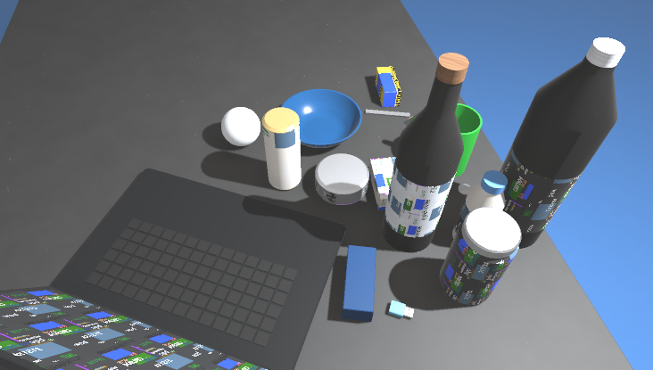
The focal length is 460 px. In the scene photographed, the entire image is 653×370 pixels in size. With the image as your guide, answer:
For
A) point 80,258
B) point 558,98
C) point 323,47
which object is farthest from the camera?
point 323,47

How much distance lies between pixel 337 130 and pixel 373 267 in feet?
0.966

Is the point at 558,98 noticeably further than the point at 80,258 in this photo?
No

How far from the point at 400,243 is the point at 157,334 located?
339 millimetres

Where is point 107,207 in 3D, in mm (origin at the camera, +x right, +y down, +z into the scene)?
(-340, 35, 707)

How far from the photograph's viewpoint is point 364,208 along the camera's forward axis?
71.7cm

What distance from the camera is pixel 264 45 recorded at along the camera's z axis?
0.996 metres

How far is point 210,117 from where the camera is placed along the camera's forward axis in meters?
0.844

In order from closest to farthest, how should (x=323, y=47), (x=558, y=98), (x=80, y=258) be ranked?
(x=558, y=98) < (x=80, y=258) < (x=323, y=47)

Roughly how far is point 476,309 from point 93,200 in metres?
0.591

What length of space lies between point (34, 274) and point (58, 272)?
1.28 inches

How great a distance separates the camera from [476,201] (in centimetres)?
60.4

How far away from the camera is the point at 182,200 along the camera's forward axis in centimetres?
70.4

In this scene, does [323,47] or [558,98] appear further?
[323,47]

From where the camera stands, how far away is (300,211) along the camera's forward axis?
696 mm

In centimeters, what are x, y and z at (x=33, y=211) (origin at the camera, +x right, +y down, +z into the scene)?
(-45.1, 4.1, 69.8)

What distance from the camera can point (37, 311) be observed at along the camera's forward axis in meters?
0.497

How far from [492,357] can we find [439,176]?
0.775 feet

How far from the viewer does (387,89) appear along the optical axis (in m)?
0.848

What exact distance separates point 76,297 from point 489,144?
685 millimetres

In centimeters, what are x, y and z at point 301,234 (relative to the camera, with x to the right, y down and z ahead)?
(-3.6, 7.1, 66.9)

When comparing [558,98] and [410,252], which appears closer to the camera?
[558,98]

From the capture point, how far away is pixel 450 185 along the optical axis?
0.569m
